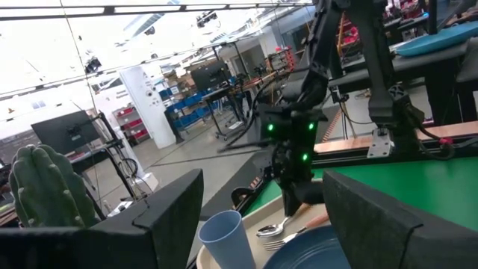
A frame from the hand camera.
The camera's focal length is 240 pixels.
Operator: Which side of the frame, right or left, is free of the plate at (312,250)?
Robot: left
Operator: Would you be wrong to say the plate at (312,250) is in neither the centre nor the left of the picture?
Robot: no
